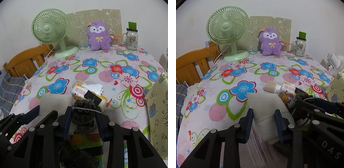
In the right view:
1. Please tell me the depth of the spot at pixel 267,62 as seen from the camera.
388mm
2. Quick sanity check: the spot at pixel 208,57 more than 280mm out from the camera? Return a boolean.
True
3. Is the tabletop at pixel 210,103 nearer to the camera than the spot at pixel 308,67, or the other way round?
The tabletop at pixel 210,103
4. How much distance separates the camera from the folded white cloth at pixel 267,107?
126mm
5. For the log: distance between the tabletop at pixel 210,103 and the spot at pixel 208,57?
526mm
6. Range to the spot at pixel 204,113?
172mm
